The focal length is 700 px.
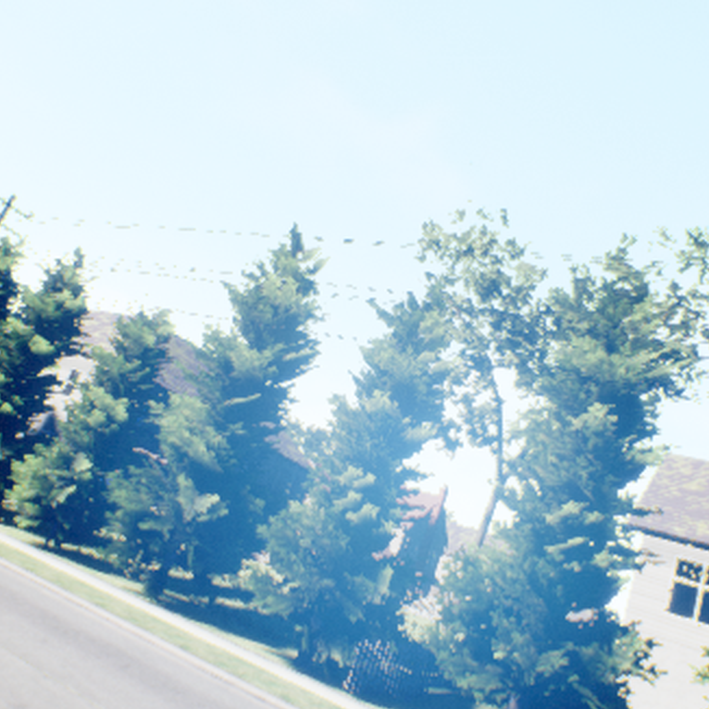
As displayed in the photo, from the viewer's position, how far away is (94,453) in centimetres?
2447

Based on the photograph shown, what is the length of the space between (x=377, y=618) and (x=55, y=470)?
12379 millimetres

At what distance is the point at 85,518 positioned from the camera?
22.9 m

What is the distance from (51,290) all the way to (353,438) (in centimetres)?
1591

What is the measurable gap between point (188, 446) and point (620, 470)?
12152 millimetres

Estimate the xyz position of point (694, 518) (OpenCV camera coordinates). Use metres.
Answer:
(12.28, 5.97, 24.32)

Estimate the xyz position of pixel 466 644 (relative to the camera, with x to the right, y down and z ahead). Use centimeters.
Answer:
(252, 650, 1516)

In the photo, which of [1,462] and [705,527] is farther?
[1,462]

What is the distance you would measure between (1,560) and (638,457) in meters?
15.2

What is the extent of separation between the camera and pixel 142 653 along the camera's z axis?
12.8 metres

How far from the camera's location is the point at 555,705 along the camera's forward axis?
14.6m

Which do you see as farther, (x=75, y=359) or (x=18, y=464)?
(x=75, y=359)

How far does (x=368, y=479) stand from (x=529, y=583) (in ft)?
15.8

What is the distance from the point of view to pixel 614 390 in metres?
16.2

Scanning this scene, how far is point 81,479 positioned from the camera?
23.4 meters

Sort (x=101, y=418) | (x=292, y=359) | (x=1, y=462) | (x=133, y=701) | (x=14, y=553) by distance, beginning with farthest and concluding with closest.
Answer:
(x=1, y=462) → (x=101, y=418) → (x=292, y=359) → (x=14, y=553) → (x=133, y=701)

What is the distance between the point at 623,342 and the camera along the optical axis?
1682 centimetres

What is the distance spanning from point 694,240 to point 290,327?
67.0ft

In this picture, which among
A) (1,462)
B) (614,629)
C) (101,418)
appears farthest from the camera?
(1,462)

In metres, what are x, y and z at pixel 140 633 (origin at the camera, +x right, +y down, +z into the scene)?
(-4.36, 5.79, 14.32)

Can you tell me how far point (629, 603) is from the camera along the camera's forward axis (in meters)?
23.3

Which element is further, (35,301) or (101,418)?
(35,301)

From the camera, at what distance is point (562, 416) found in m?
16.3
